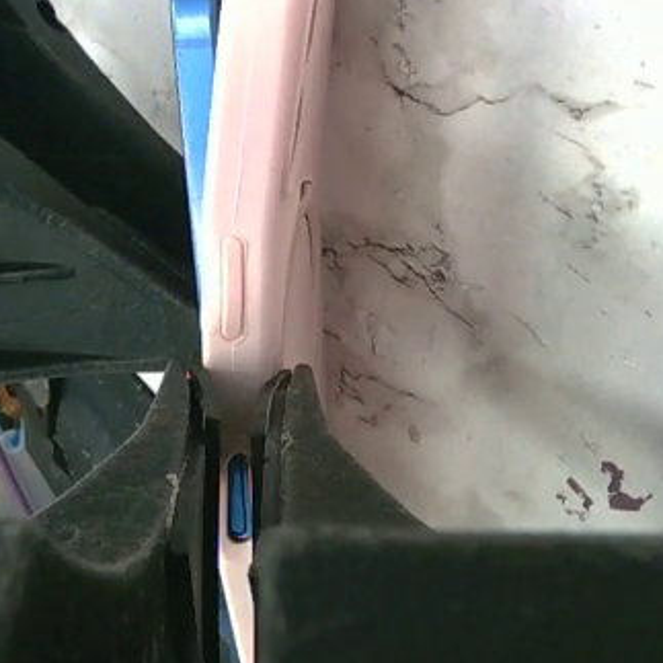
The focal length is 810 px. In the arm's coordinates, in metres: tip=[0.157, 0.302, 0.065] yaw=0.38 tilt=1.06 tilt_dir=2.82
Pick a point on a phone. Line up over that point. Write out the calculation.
Phone: at (191, 68)
Spot straight below the gripper: (449, 326)
Error right in the image ~ -0.003 m
Error up in the image ~ 0.057 m
Image right, in the arm's axes = (cos(yaw), sin(yaw)) = (cos(0.38), sin(0.38)) = (0.929, 0.371)
Image up, in the arm's axes = (-sin(yaw), cos(yaw)) = (-0.371, 0.929)
Move = error right * image right + error up * image up = -0.003 * (0.929, 0.371) + 0.057 * (-0.371, 0.929) = (-0.024, 0.052) m
Target = tip + move = (0.157, 0.302) + (-0.024, 0.052) = (0.133, 0.354) m
Length of the move = sqrt((-0.024)**2 + 0.052**2) = 0.057 m
Lined up before the move (within 0.02 m)? 0.057 >= 0.02, so no
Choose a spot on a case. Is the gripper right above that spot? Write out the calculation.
Case: at (276, 109)
Spot straight below the gripper: (449, 326)
Error right in the image ~ 0.011 m, ignoring height (the point only appears left of the landing spot because of the viewpoint)
Error up in the image ~ 0.051 m
Image right, in the arm's axes = (cos(yaw), sin(yaw)) = (cos(0.38), sin(0.38)) = (0.929, 0.371)
Image up, in the arm's axes = (-sin(yaw), cos(yaw)) = (-0.371, 0.929)
Move = error right * image right + error up * image up = 0.011 * (0.929, 0.371) + 0.051 * (-0.371, 0.929) = (-0.009, 0.051) m
Target = tip + move = (0.157, 0.302) + (-0.009, 0.051) = (0.148, 0.353) m
Length of the move = sqrt((-0.009)**2 + 0.051**2) = 0.052 m
Lined up (within 0.02 m)? 0.052 >= 0.02, so no
